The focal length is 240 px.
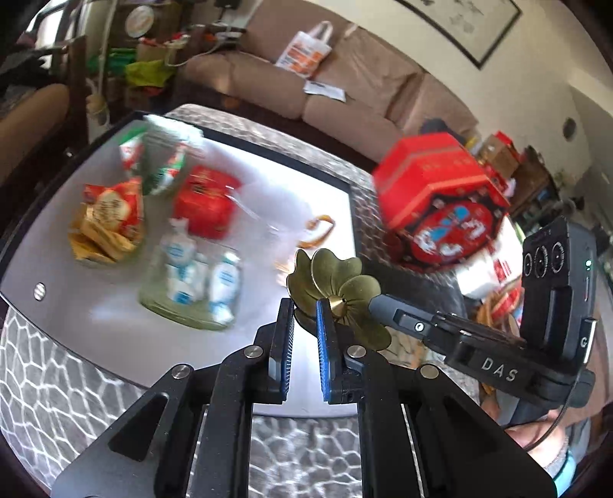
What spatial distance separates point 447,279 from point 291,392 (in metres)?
0.503

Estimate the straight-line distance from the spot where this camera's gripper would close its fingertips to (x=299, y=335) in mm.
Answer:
175

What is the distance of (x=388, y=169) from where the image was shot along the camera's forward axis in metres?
0.432

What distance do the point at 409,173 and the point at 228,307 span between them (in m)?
0.348

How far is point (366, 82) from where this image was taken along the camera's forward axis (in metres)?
1.158

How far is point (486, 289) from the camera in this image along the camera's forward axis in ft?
1.668

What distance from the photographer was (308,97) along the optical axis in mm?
955

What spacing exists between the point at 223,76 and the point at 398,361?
45.77 inches

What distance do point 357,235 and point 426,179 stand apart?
16.4cm

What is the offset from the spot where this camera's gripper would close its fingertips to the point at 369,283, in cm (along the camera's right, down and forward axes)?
(4.7, -0.9, 3.3)

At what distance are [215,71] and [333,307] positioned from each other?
1.118 meters

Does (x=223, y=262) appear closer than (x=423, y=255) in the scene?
Yes

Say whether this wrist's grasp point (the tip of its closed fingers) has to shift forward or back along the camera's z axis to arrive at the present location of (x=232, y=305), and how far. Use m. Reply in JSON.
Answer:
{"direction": "forward", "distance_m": 0.121}

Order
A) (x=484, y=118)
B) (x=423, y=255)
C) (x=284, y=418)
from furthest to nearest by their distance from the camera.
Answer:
1. (x=484, y=118)
2. (x=423, y=255)
3. (x=284, y=418)

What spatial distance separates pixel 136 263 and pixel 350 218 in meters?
0.267

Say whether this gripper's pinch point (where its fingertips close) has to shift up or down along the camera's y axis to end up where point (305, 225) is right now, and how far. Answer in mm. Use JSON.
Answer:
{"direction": "up", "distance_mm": 65}

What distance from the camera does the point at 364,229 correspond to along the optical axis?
1.596 ft

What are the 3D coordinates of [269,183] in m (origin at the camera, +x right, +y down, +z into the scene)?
(-0.050, -0.088, 0.318)

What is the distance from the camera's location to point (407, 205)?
0.356 meters

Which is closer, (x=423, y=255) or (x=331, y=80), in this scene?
(x=423, y=255)

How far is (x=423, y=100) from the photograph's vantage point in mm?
1253

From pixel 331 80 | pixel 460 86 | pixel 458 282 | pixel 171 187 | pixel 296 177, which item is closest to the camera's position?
pixel 171 187

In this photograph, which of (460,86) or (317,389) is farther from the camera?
(460,86)

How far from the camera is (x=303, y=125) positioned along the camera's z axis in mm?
989

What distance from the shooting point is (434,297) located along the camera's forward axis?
0.469 metres

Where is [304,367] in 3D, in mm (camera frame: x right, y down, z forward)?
(-1, 147, 263)

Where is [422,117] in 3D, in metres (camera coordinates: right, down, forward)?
(0.816, -0.898, 1.309)
